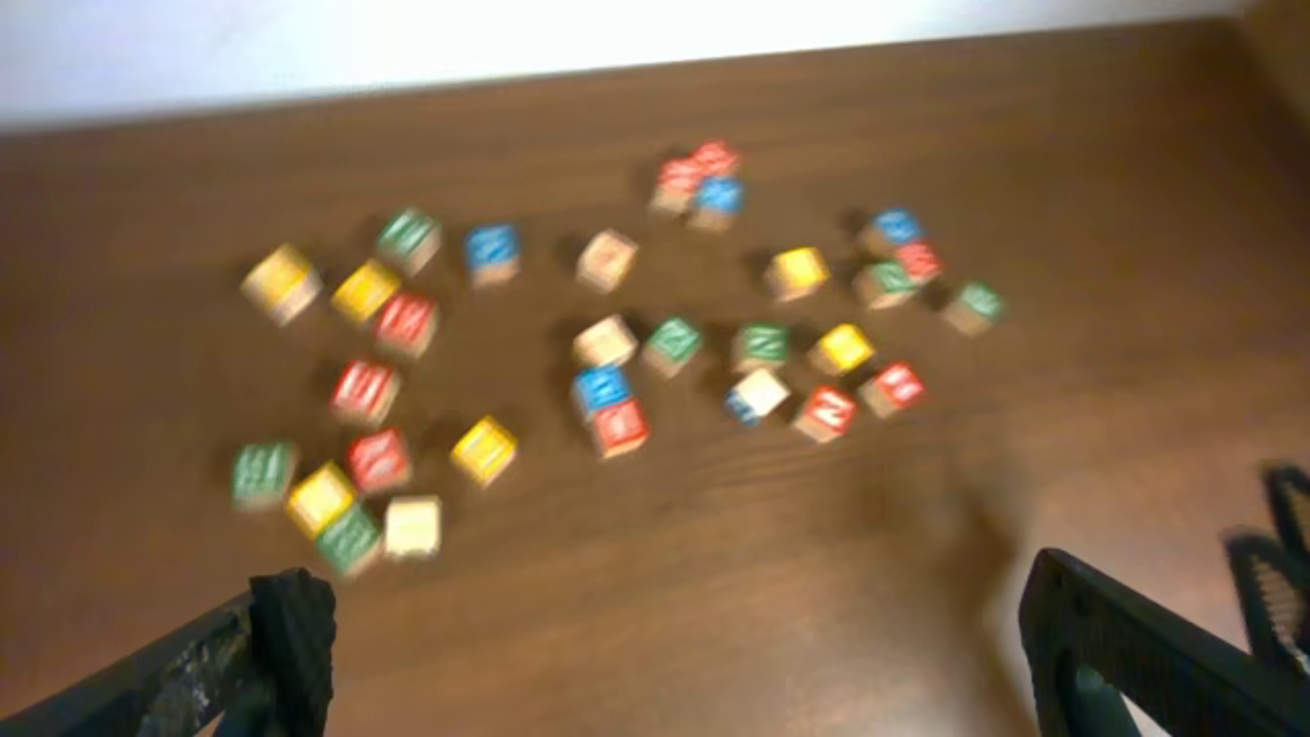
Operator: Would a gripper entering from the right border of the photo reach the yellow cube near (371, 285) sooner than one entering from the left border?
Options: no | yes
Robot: no
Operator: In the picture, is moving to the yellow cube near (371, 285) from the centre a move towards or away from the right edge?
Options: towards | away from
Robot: away from
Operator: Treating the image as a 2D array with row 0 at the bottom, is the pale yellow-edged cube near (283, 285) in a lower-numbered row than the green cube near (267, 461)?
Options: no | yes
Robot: no
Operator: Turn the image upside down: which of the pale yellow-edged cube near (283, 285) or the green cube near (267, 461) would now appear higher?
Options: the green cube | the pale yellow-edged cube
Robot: the green cube
